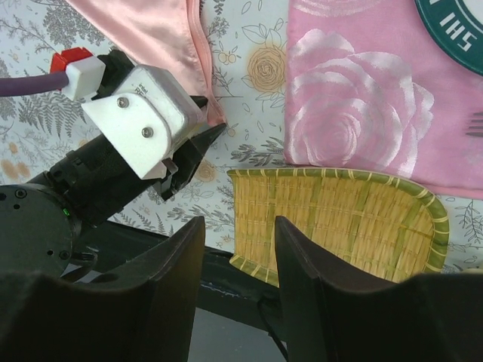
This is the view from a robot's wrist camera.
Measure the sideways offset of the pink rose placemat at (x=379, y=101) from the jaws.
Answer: right by 11.8 cm
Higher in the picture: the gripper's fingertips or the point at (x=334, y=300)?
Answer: the gripper's fingertips
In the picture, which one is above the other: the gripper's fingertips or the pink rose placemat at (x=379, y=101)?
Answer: the pink rose placemat at (x=379, y=101)
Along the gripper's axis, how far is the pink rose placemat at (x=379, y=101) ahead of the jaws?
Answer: 13.4 cm
